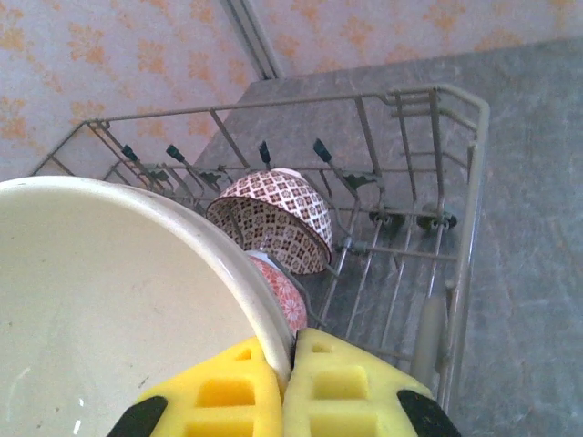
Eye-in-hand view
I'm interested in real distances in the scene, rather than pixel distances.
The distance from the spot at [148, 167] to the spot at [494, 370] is 43.9 cm.
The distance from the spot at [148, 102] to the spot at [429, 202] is 42.1 cm.
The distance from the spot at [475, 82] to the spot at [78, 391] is 52.2 cm.
